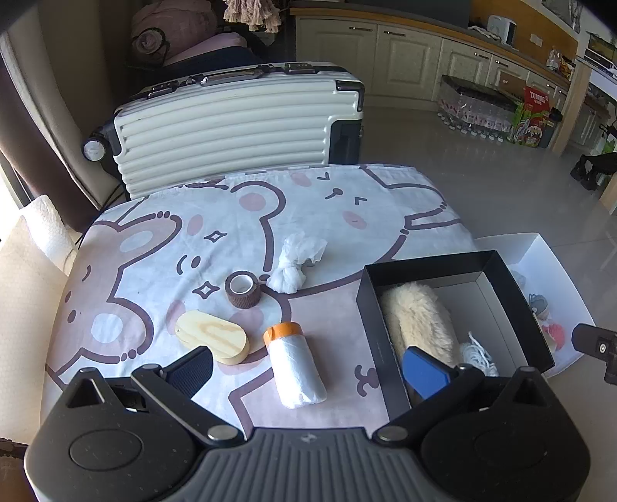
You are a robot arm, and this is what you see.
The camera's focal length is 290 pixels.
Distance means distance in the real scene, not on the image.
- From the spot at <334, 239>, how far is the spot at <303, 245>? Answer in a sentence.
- In the real scene, the spot at <334, 239> and the spot at <303, 245> are separated by 82 mm, point to point.
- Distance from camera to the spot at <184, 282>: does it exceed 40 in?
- no
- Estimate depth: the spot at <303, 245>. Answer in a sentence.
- Looking through the camera, the spot at <303, 245> is about 365 mm away.
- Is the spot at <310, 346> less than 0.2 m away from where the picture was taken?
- no
